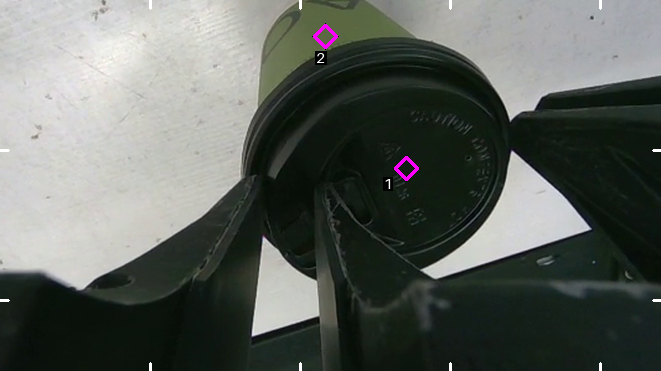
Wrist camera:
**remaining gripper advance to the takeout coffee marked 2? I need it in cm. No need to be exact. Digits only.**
5

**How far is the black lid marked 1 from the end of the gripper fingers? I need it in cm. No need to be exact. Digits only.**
4

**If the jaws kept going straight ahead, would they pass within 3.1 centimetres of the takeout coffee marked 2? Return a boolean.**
True

